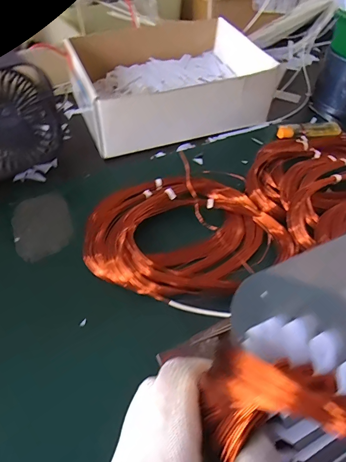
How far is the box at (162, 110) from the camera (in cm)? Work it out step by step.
Edge pixels: (77, 103), (274, 60)
Actual span ≈ 28.1 cm
Span in the image = √((274 − 77)² + (103 − 60)²) = 202 px
Focal length ≈ 350 px
Depth = focal length × actual span / span in the image = 350 × 28.1 / 202 = 48.7 cm
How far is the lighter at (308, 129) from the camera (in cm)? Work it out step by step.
Edge pixels: (276, 132), (341, 128)
Actual span ≈ 8.7 cm
Span in the image = √((341 − 276)² + (132 − 128)²) = 65 px
Depth = focal length × actual span / span in the image = 350 × 8.7 / 65 = 46.8 cm
